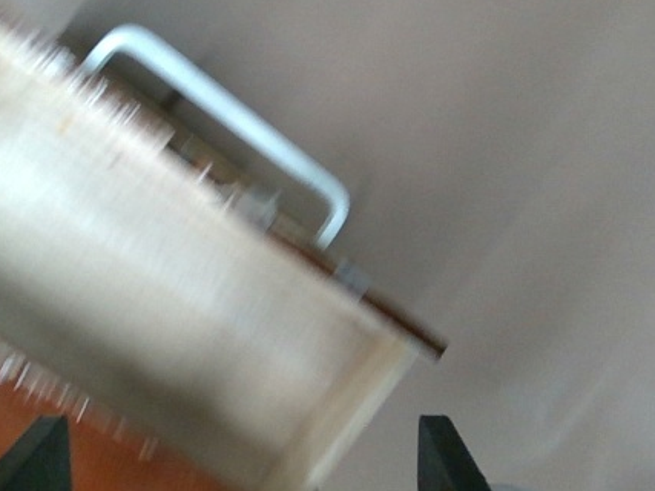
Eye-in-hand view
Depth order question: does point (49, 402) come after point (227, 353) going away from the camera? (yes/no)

No.

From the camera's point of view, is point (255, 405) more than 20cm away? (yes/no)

Yes.

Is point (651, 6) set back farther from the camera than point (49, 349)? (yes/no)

Yes.

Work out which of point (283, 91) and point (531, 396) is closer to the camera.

point (283, 91)

